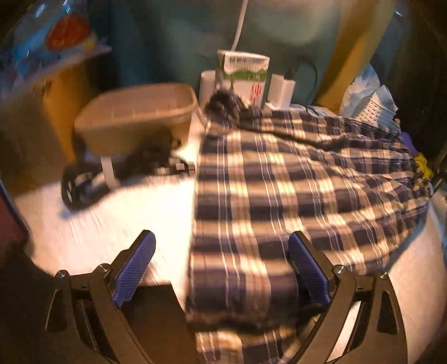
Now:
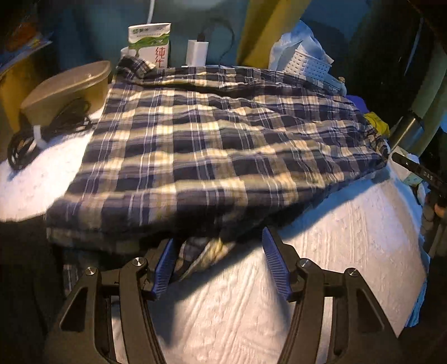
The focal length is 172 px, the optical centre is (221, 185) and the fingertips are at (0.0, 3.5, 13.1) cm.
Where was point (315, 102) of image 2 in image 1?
[387, 156]
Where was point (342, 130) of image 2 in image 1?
[404, 181]
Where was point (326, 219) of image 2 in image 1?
[393, 271]
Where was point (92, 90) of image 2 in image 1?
[181, 124]
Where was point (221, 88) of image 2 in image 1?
[318, 142]
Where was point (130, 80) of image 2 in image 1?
[224, 117]
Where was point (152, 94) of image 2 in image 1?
[252, 137]
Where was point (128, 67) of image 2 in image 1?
[222, 102]
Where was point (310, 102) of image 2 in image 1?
[384, 155]
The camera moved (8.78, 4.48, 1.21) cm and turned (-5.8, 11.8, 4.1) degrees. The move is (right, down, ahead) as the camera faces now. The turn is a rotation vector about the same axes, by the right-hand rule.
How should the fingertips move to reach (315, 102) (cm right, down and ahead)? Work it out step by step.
Match in image 1: (387, 156)
Lens distortion: too large to triangulate
Estimated depth ≈ 22.2 cm
Right of the camera ≈ 14.9 cm
Down from the camera ≈ -13.2 cm
Offset = (right, down, depth) - fingertips = (14.9, -13.2, 22.2) - (0.0, 3.5, 13.1) = (14.9, -16.7, 9.1) cm
Is that point where the fingertips would close? no
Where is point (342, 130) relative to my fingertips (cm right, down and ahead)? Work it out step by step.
Match in image 1: (404, 181)
Lens distortion: too large to triangulate
Estimated depth ≈ 20.7 cm
Right of the camera ≈ 18.5 cm
Down from the camera ≈ -8.6 cm
Offset = (right, down, depth) - fingertips = (18.5, -8.6, 20.7) - (0.0, 3.5, 13.1) = (18.5, -12.1, 7.6) cm
Is that point where the fingertips would close? no
